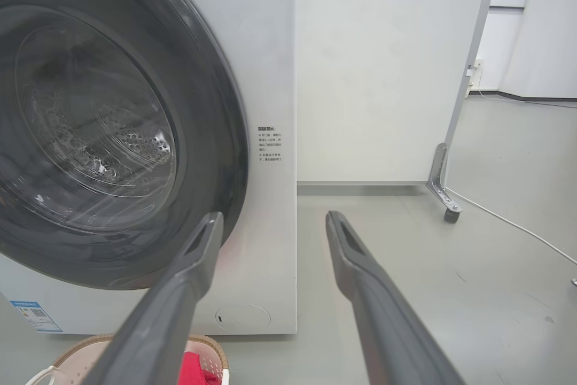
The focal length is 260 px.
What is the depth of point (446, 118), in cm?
92.8
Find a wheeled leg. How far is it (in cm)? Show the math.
Pixel: (434, 186)
Endpoints: (434, 155), (449, 222)
Apparent size = √((449 − 434)² + (222 − 155)²) = 69 px
Actual size ≈ 26.4 cm
Depth = focal length × actual size ÷ apparent size = 260 × 26.4 ÷ 69 = 99.5 cm
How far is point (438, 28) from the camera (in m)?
0.781
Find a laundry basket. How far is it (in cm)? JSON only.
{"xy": [73, 364], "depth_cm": 42.3}
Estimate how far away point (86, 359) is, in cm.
43.4
